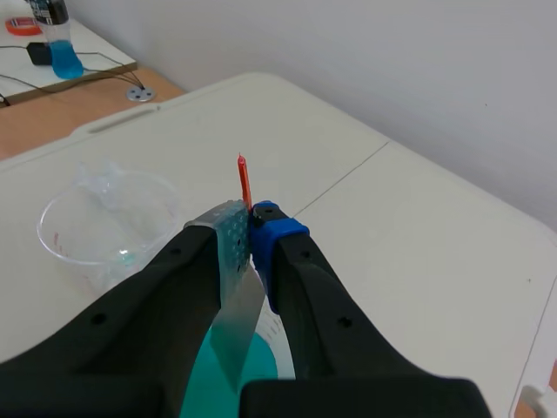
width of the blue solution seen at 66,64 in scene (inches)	2.3
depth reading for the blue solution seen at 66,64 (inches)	33.6
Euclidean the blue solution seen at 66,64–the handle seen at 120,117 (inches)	21.9
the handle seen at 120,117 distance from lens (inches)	18.5
